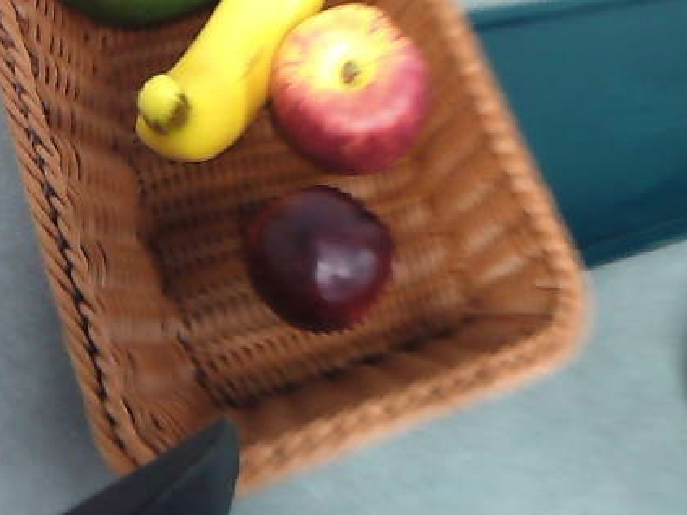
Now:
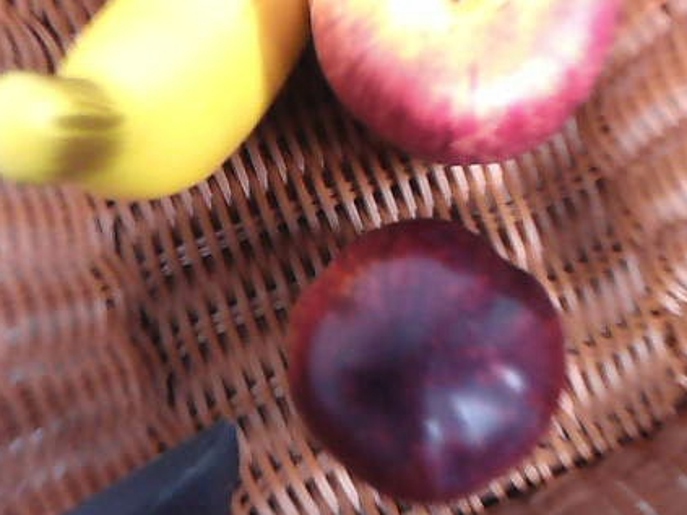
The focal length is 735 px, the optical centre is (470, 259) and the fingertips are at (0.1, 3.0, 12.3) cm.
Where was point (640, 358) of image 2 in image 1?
[441, 295]
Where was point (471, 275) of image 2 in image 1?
[350, 204]
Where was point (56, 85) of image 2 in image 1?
[176, 83]
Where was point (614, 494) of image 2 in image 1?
[423, 356]
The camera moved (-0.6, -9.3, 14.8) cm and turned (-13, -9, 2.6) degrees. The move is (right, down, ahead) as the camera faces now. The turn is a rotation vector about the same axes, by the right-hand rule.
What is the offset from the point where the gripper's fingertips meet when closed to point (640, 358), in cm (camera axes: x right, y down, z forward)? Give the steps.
Same point in image 1: (441, 295)
Lens distortion: small
Without the rotation = (441, 295) rotated by (13, 9, -2.6) degrees = (556, 125)
Shift in y = 125 - 358 = -233 px
Pixels from centre = 125 - 259 = -134 px
Depth = (focal length * move down - pixels from centre * move ahead) / shift = (735 * (-9.3) - (-134) * 14.8) / (-233) = (-6835.5 - (-1983.2)) / (-233) = -4852.3 / (-233) = 20.8 cm
Right of the camera = (x - centre x) * depth / focal length = (640 - 470) * 20.8 / 735 = 4.8 cm
Down from the camera = (y - centre y) * depth / focal length = (358 - 259) * 20.8 / 735 = 2.8 cm
From the fingertips = (right, down, depth) - fingertips = (4.8, 2.8, 20.8) - (0.1, 3.0, 12.3) = (4.7, -0.2, 8.5) cm
Would the fingertips close on that exact spot? no
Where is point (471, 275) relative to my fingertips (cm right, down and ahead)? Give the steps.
Same point in image 1: (350, 204)
Lens distortion: small
Without the rotation = (350, 204) rotated by (13, 9, -2.6) degrees = (458, 35)
Shift in y = 35 - 275 = -240 px
Pixels from centre = 35 - 259 = -224 px
Depth = (focal length * move down - pixels from centre * move ahead) / shift = (735 * (-9.3) - (-224) * 14.8) / (-240) = (-6835.5 - (-3315.2)) / (-240) = -3520.3 / (-240) = 14.7 cm
Right of the camera = (x - centre x) * depth / focal length = (471 - 470) * 14.7 / 735 = 0.0 cm
Down from the camera = (y - centre y) * depth / focal length = (275 - 259) * 14.7 / 735 = 0.3 cm
From the fingertips = (right, down, depth) - fingertips = (0.0, 0.3, 14.7) - (0.1, 3.0, 12.3) = (-0.1, -2.7, 2.4) cm
Would the fingertips close on that exact spot? no
